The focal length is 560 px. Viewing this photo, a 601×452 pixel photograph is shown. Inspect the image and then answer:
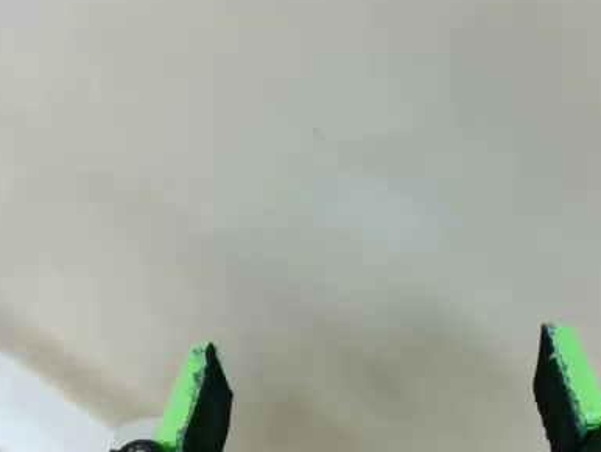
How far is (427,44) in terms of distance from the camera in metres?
0.256

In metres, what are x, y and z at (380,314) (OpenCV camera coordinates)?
(0.035, 0.039, 0.245)

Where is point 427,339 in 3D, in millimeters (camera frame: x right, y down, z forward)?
(56, 51, 244)

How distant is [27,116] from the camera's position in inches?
9.78

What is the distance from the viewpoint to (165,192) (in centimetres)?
24.7

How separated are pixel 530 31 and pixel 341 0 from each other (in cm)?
9.7

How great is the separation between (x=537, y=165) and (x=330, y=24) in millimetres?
120

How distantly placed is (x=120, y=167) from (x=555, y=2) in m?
0.233

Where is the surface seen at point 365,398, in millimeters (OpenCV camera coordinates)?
(27, 76, 241)

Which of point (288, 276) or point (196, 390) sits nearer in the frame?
point (196, 390)

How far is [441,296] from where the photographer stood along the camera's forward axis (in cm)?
24.6

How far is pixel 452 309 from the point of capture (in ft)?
0.806

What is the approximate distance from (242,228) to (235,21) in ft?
0.320

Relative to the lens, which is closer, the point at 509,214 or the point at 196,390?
the point at 196,390

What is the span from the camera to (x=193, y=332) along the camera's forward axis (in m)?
0.242

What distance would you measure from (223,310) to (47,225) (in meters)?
0.091

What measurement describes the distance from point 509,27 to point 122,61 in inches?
7.50

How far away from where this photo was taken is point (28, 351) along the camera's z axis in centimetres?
23.9

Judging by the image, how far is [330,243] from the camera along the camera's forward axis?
0.810 feet

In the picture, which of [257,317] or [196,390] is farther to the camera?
[257,317]

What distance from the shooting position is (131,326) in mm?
241
